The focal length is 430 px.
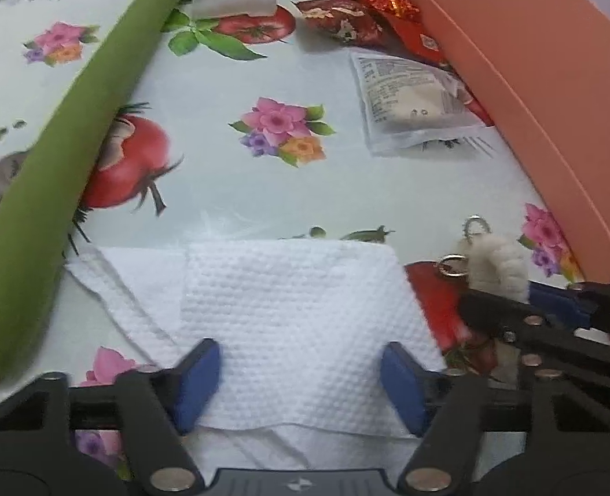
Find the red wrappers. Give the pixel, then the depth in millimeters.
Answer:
(361, 17), 295 millimeters

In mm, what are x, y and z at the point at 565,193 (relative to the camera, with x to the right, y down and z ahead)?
(163, -34, 235)

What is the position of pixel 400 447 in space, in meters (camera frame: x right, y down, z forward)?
(0.037, 0.077, 0.152)

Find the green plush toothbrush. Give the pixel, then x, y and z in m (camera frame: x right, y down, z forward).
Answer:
[72, 141], at (-0.111, -0.051, 0.182)

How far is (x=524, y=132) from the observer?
261 mm

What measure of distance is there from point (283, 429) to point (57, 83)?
24.2 centimetres

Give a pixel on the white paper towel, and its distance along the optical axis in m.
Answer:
(297,303), 0.174 m

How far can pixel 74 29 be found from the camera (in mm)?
260

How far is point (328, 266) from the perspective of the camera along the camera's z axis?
0.182 m

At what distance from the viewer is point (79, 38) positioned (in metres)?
0.256

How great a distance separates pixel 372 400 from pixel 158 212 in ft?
0.416

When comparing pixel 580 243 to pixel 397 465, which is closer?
pixel 397 465

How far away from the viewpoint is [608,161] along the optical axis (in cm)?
20.1

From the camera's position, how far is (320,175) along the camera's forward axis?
22.9 centimetres

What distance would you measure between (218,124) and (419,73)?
13.0 centimetres

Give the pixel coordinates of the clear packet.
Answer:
(413, 101)

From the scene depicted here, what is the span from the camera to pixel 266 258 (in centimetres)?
17.8

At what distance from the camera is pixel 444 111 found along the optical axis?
24.6 centimetres

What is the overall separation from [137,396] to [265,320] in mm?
85

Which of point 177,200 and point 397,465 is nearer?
point 397,465

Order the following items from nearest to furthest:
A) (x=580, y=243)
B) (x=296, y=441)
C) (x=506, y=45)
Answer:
(x=296, y=441) → (x=580, y=243) → (x=506, y=45)
